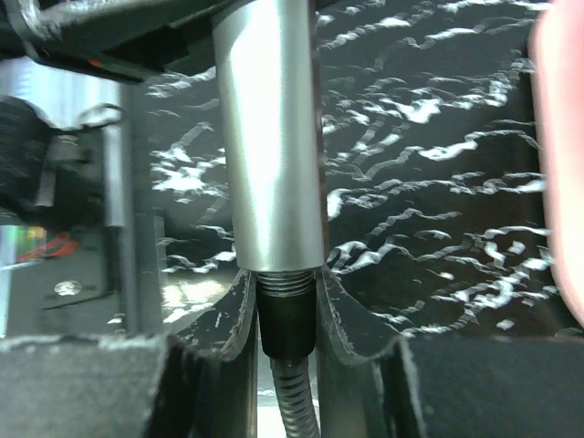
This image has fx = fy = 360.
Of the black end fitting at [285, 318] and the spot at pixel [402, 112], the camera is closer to the black end fitting at [285, 318].
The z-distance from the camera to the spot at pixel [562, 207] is 29.6 centimetres.
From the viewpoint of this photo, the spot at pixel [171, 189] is 37.6 centimetres away.
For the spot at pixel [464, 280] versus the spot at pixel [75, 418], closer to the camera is the spot at pixel [75, 418].
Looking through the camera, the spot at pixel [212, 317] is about 8.8 centimetres away.
